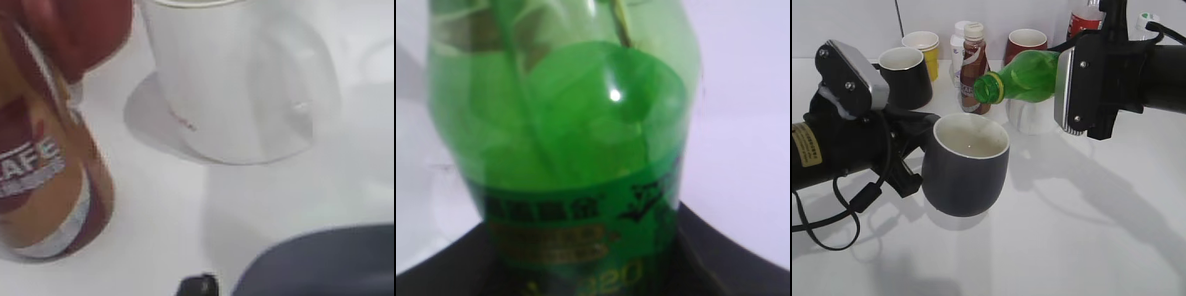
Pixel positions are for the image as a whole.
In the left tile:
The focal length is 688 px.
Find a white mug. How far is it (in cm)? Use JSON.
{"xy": [237, 27], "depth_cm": 27.6}
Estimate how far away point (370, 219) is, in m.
0.282
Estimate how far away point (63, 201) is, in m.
0.288
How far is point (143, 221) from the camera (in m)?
0.311
